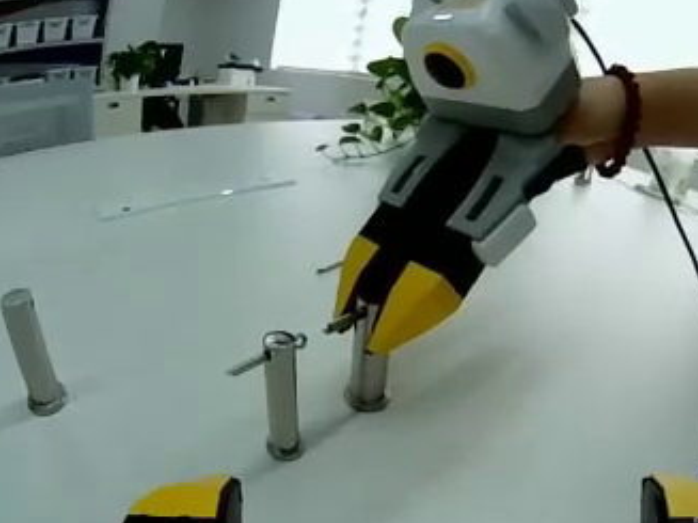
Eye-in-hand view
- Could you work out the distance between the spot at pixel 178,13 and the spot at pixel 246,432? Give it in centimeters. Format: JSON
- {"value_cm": 564.0}
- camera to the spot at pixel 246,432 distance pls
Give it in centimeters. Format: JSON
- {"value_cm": 21.0}
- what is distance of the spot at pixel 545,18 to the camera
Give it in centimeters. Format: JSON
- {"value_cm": 15.9}
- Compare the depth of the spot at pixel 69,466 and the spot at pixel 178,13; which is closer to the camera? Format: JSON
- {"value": "spot at pixel 69,466"}
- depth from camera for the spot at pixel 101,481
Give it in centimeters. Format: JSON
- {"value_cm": 16.7}
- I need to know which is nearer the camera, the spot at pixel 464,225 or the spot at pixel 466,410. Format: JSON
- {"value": "spot at pixel 464,225"}
